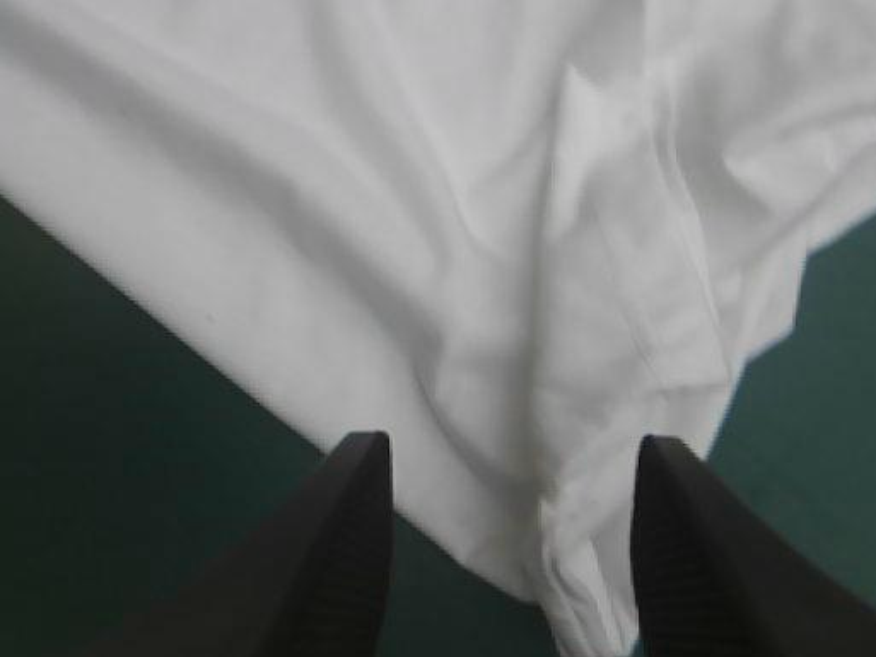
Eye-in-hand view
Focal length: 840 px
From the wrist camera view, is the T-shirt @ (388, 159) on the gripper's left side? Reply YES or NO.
YES.

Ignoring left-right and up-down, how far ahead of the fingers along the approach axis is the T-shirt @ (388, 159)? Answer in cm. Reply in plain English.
For the fingertips to be even with the T-shirt @ (388, 159), the arm must advance 17.0 cm.

